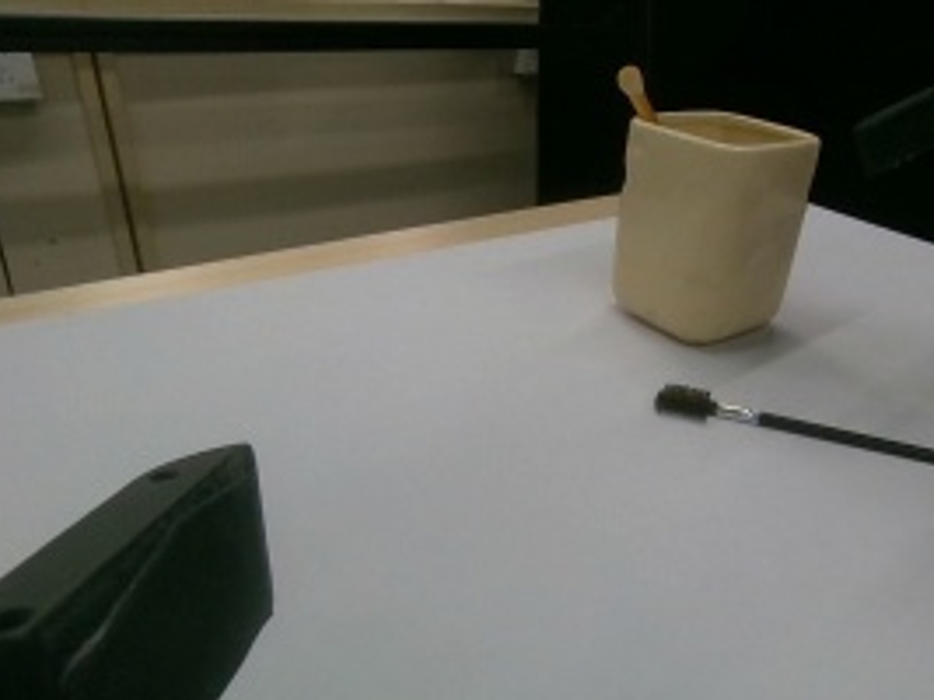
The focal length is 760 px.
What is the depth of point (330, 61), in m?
1.482
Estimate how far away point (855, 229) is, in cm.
64.6
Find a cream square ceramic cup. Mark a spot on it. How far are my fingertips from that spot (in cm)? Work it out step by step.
Where the fingertips would meet: pixel (617, 470), depth ≈ 11.4 cm
Cream square ceramic cup: pixel (718, 166), depth ≈ 37.0 cm
Forward = object depth − fingertip depth = 37.0 − 11.4 = 25.6 cm
Right of the fingertips ≈ 7.1 cm
Down from the fingertips ≈ -13.2 cm
Straight-line distance = √(forward² + right² + down²) = √(25.6² + 7.1² + (-13.2)²) = 29.7 cm
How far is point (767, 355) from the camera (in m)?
0.424
